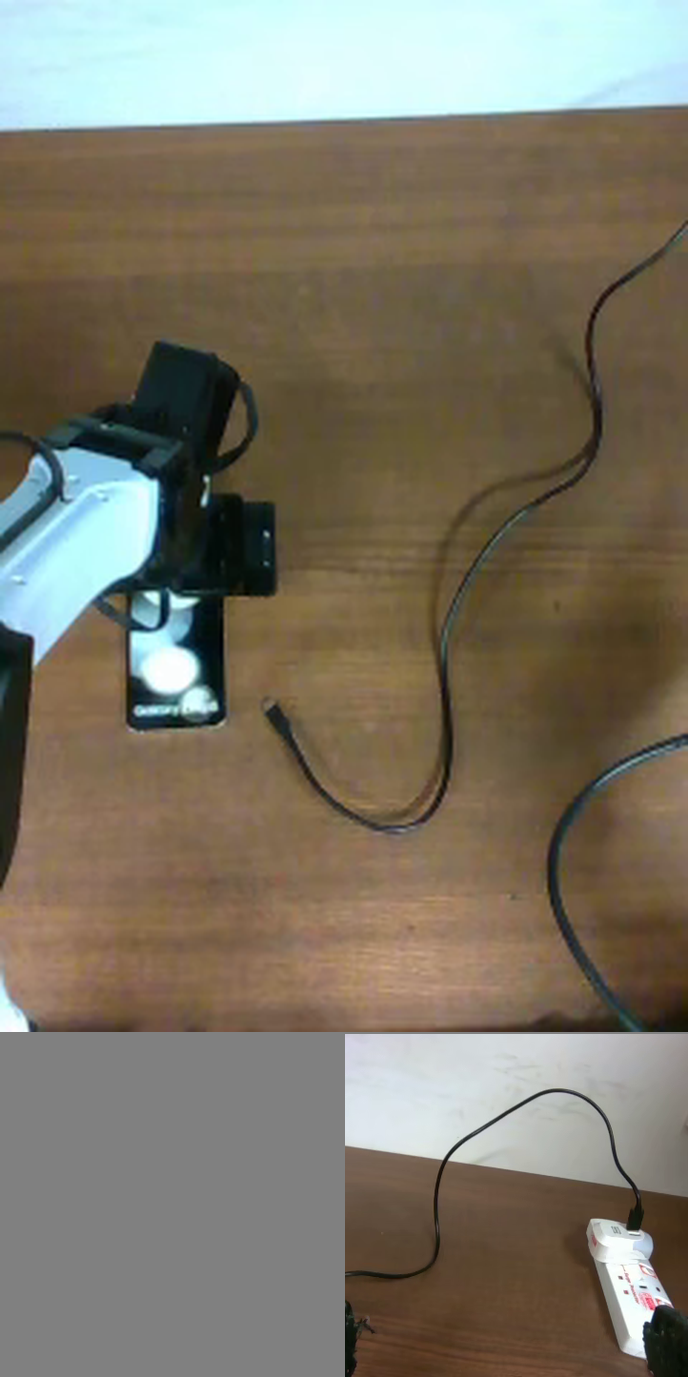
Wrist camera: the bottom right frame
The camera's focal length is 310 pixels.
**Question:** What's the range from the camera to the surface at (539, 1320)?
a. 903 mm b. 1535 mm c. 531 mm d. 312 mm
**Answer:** d

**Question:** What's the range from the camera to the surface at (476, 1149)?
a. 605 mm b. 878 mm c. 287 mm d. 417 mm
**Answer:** a

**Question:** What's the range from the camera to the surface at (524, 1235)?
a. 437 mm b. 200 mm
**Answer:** a

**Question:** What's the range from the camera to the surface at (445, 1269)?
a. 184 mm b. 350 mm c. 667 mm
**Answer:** b

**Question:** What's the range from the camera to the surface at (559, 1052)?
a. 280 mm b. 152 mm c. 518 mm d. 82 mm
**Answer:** c

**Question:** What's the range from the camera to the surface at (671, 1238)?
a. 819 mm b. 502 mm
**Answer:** b

